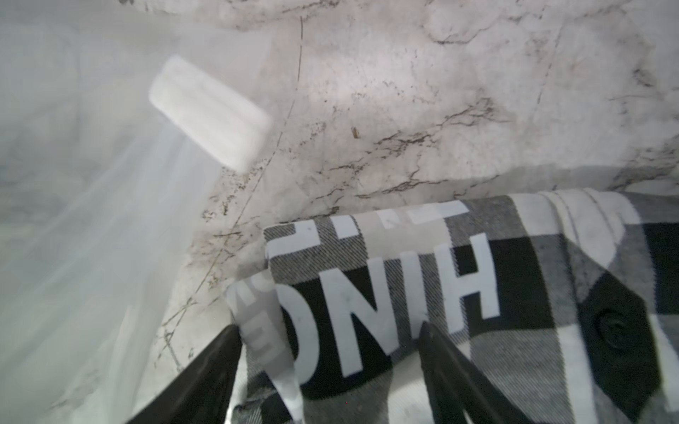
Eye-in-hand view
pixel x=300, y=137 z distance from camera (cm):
11.9
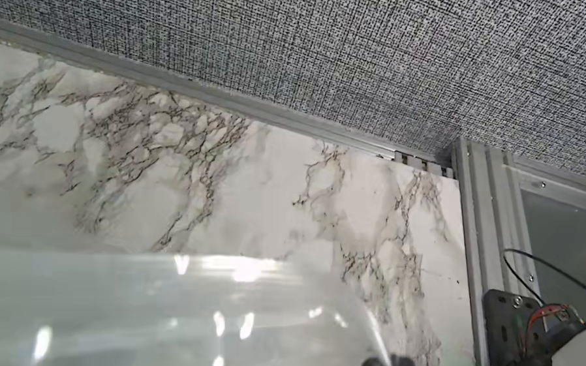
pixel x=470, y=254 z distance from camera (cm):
47.9
